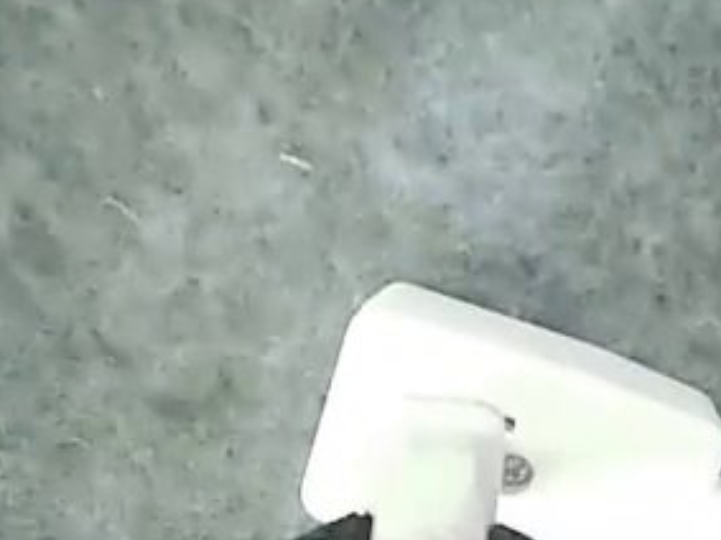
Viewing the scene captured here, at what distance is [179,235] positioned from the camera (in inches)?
6.32

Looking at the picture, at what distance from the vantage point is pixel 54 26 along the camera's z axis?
0.158m

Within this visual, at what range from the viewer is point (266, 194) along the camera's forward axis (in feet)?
0.515

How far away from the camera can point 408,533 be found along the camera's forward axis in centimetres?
12.5

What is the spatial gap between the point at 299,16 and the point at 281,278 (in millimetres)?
34

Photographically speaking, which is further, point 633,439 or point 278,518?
point 278,518

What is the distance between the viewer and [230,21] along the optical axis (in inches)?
6.03

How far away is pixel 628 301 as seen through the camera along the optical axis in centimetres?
15.1

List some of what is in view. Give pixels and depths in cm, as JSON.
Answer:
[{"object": "white outlet socket", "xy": [551, 434], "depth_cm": 14.2}, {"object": "white two-prong plug", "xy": [431, 495], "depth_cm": 13.1}]

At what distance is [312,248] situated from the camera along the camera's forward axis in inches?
6.20

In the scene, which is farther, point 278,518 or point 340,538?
point 278,518

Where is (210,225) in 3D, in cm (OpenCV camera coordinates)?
(-2.0, -0.6, 16.0)

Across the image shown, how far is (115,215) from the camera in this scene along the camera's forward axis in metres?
0.162

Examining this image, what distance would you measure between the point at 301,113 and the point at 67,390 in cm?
5.3

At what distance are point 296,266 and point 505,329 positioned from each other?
0.100ft

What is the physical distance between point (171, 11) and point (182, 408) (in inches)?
2.11

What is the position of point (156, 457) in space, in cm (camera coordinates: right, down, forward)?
(-2.9, 2.7, 16.9)
